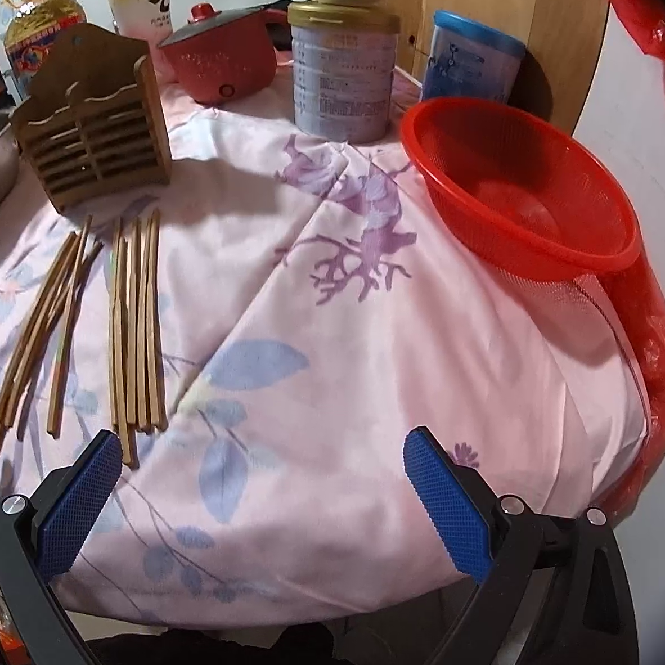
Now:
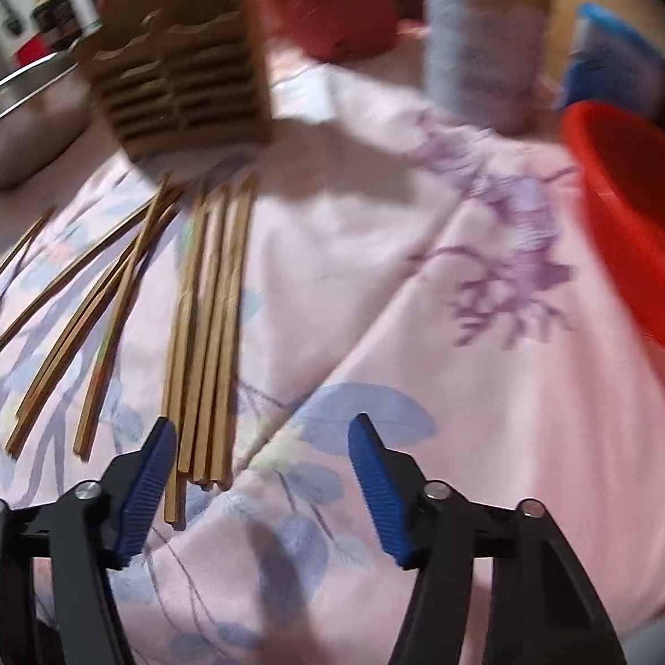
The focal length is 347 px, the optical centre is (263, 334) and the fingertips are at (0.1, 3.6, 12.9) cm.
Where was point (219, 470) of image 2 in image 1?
[156, 417]
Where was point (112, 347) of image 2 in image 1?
[65, 351]
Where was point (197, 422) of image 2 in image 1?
[136, 388]
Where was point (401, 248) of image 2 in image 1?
[271, 245]
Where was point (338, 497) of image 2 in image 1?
[244, 418]
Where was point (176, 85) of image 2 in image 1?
[92, 144]
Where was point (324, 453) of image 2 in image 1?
[228, 390]
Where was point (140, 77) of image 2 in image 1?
[64, 140]
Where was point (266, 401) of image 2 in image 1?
[182, 363]
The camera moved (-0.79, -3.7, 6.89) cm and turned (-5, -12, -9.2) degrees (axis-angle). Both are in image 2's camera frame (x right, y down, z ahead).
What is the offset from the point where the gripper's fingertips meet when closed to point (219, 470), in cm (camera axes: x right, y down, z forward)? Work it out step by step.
Match in image 1: (156, 417)
Lens distortion: small
With the camera's turn undone = (156, 417) rotated by (5, 12, 9.2) degrees = (224, 371)
Disparity in y = 371 - 470 = -99 px
Pixels from centre = 371 - 334 = 37 px
Depth = (focal length * move down - pixels from centre * move ahead) / disparity = (347 * (-3.7) - 37 * 6.89) / (-99) = (-1283.9 - 254.93) / (-99) = -1538.83 / (-99) = 15.5 cm
Right of the camera ≈ -2.1 cm
Down from the camera ≈ 6.5 cm
From the fingertips = (right, down, depth) - fingertips = (-2.1, 6.5, 15.5) - (0.1, 3.6, 12.9) = (-2.2, 2.9, 2.6) cm
Is that point where the fingertips would close? no
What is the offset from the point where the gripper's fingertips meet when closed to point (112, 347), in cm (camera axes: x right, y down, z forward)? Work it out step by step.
Match in image 1: (65, 351)
Lens distortion: large, but it mostly cancels out here
With the camera's turn undone = (65, 351) rotated by (5, 12, 9.2) degrees = (154, 297)
Disparity in y = 297 - 347 = -50 px
Pixels from centre = 297 - 334 = -37 px
Depth = (focal length * move down - pixels from centre * move ahead) / disparity = (347 * (-3.7) - (-37) * 6.89) / (-50) = (-1283.9 - (-254.93)) / (-50) = -1028.97 / (-50) = 20.6 cm
Right of the camera ≈ -9.6 cm
Down from the camera ≈ 0.8 cm
From the fingertips = (right, down, depth) - fingertips = (-9.6, 0.8, 20.6) - (0.1, 3.6, 12.9) = (-9.7, -2.8, 7.7) cm
Is that point where the fingertips would close? no
